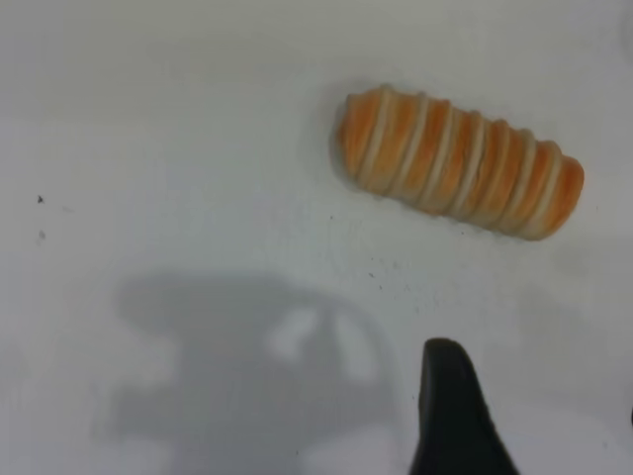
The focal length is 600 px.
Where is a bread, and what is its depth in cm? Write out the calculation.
Location: (427, 153)
Edges: (341, 123), (575, 205)
Size in the image = √((575 - 341)² + (205 - 123)²) = 248 px
Actual size ≈ 13.1 cm
Distance from the camera = focal length · actual size / size in the image = 600 · 13.1 / 248 = 31.7 cm
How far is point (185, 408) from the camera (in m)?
0.306
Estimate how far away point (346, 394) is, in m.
0.319
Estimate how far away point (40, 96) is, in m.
0.319
